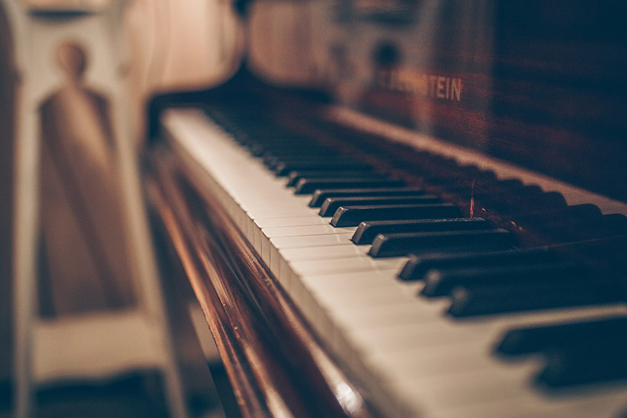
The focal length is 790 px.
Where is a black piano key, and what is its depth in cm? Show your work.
Location: (499, 275)
Endpoints: (425, 282), (584, 269)
Size in the image = √((584 - 425)² + (282 - 269)²) = 160 px
Physical size ≈ 8.5 cm
Distance from the camera = focal length × physical size / size in the image = 790 × 8.5 / 160 = 42.0 cm
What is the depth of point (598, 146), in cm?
43.7
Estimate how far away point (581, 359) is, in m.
0.358
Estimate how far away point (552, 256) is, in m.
0.452
